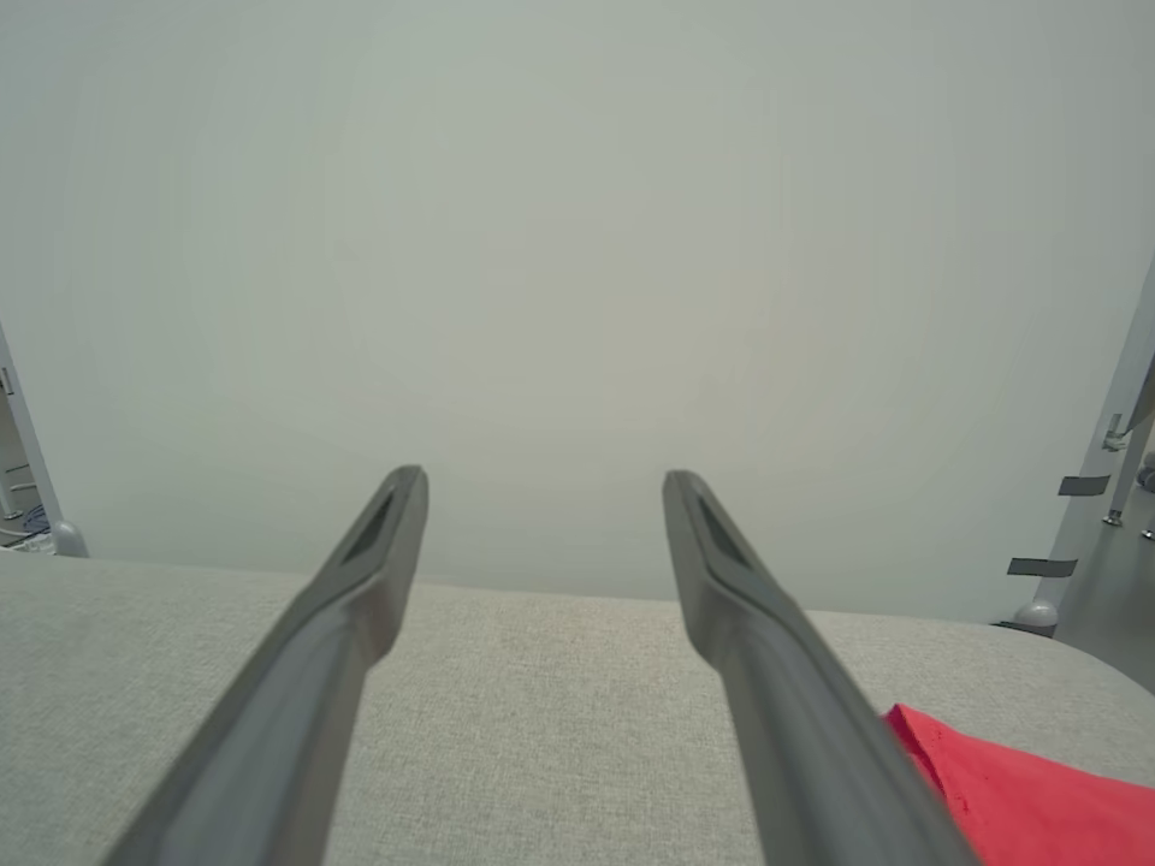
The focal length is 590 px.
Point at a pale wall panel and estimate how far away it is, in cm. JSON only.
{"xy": [526, 239], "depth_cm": 55.4}
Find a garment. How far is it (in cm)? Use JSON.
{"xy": [1031, 799], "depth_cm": 23.2}
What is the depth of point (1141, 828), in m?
0.223
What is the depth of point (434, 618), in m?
0.410
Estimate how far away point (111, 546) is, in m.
0.793
